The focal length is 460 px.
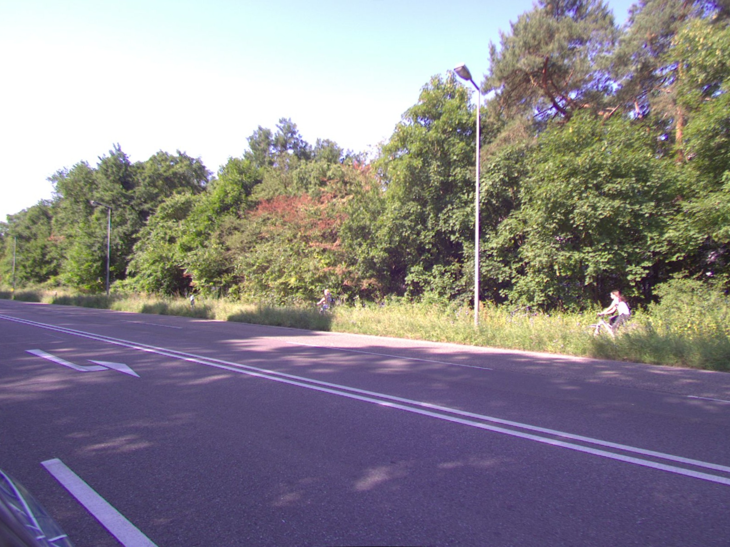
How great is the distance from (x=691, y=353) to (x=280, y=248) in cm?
2124

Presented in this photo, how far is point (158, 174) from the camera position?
4856cm

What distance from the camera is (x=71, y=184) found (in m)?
54.0

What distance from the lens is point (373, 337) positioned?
46.7 feet

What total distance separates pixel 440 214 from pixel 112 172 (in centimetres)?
3912

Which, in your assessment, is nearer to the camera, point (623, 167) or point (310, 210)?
point (623, 167)

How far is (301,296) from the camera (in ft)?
79.8

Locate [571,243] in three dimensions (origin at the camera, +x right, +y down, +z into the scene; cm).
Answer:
(767, -110, 1658)

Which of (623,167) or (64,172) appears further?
(64,172)

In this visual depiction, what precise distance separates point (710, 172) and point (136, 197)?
156 feet

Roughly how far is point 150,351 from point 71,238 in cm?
5178

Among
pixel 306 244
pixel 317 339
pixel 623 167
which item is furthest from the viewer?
pixel 306 244

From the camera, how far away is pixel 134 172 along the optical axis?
161 ft

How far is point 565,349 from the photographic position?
1038cm

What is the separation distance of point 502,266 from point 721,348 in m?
9.91

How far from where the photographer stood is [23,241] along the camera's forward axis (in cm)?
7775

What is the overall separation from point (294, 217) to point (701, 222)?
18.2 meters

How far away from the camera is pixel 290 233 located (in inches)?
1123

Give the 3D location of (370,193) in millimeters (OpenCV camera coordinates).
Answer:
(304, -4142, 24360)

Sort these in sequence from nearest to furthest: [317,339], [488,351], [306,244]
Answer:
1. [488,351]
2. [317,339]
3. [306,244]

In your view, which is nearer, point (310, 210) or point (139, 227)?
point (310, 210)

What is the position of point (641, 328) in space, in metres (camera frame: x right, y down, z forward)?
(6.34, 1.23, 10.22)

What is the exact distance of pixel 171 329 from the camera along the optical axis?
54.5 ft
